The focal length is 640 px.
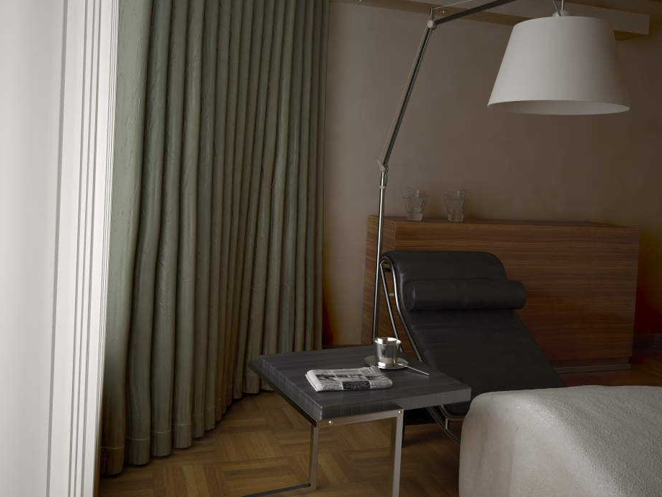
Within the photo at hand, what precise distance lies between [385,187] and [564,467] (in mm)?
1682

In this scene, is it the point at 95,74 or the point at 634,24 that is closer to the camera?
the point at 95,74

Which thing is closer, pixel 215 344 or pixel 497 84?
pixel 497 84

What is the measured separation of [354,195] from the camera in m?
3.87

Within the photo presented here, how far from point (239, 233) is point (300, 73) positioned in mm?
911

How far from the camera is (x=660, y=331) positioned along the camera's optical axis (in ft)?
15.6

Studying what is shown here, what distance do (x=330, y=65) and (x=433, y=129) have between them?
30.6 inches

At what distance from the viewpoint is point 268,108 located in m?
3.09

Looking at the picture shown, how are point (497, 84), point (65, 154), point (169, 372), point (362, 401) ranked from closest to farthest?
1. point (65, 154)
2. point (362, 401)
3. point (497, 84)
4. point (169, 372)

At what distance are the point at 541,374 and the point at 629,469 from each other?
38.9 inches

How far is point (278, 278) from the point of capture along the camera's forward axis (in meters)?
3.28

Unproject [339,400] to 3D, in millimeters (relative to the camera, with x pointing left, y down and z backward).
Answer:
(-23, 425, -1844)

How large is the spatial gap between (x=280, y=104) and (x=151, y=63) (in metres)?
0.96

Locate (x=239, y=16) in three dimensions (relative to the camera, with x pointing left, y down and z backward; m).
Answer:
(0.40, -1.01, -2.70)

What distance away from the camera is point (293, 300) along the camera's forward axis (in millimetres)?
3396

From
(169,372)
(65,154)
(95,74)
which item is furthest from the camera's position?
(169,372)

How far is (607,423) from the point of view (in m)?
1.87

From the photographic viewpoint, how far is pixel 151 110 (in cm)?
232

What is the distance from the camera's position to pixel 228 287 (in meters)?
2.94

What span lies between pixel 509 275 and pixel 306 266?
3.96 ft

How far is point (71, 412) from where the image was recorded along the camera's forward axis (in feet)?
1.72

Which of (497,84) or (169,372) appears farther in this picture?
(169,372)

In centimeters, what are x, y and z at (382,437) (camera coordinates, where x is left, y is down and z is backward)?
(-23, 83, -290)
